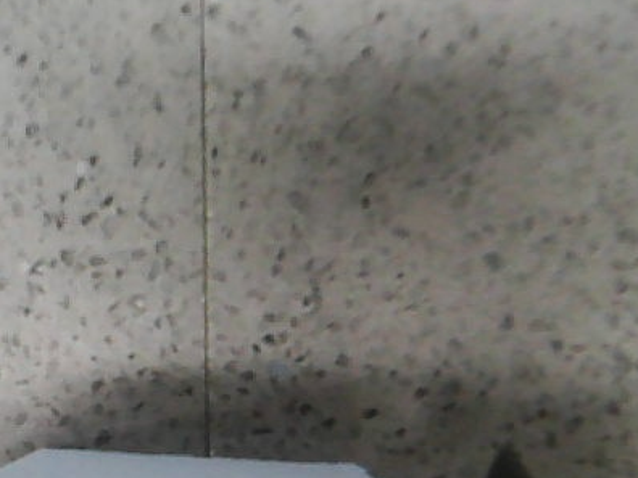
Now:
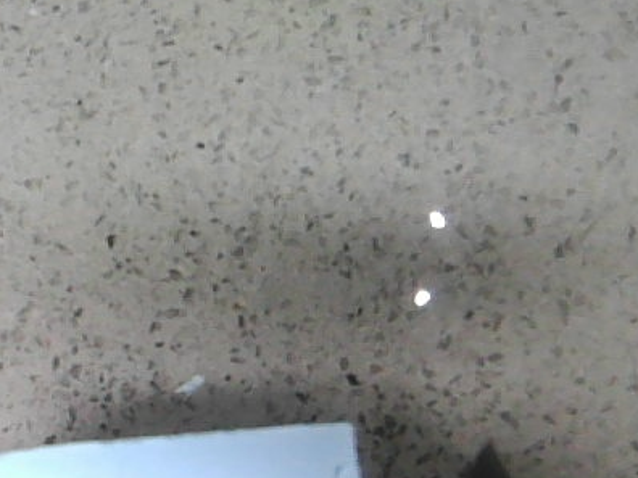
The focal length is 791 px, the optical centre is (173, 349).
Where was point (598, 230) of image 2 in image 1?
out of view
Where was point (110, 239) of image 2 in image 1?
out of view
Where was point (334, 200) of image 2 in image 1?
out of view
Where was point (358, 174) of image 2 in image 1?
out of view
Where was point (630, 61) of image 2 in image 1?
out of view
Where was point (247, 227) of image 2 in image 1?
out of view
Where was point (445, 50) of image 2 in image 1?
out of view
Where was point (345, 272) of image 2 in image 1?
out of view
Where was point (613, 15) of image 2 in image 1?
out of view
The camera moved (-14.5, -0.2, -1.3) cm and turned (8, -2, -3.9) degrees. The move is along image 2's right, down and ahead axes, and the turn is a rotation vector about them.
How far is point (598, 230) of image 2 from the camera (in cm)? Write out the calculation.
Match in image 1: out of view, so can't triangulate
Depth ≈ 17.0 cm
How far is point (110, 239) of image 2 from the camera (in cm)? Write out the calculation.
Match in image 1: out of view, so can't triangulate
Depth ≈ 17.7 cm
